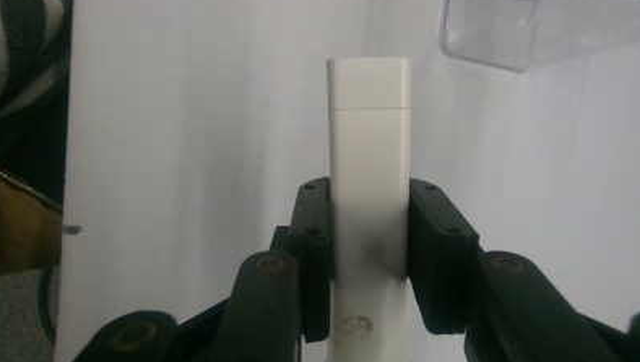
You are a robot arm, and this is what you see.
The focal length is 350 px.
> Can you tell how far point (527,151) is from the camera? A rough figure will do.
8 inches
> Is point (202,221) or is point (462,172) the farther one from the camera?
point (462,172)
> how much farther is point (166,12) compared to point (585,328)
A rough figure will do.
4 inches
